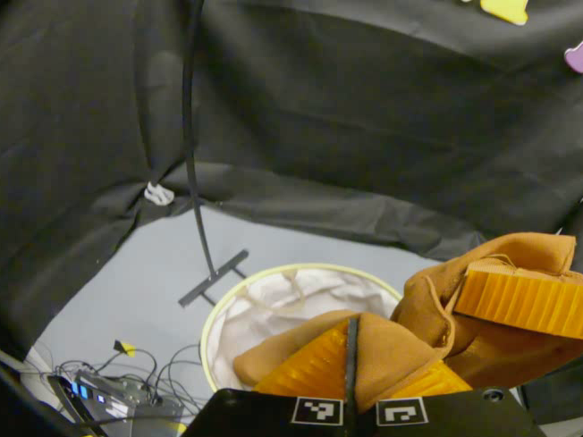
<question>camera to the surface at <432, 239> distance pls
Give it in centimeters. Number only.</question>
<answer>98.2</answer>
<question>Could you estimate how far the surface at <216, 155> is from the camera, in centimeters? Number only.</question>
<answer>99.5</answer>
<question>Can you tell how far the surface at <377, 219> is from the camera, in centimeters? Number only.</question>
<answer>101.8</answer>
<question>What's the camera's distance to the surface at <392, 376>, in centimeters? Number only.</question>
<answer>8.4</answer>
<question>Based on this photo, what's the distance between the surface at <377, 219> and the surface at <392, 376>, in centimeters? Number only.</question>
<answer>97.7</answer>
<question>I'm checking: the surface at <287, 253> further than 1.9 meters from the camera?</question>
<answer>no</answer>
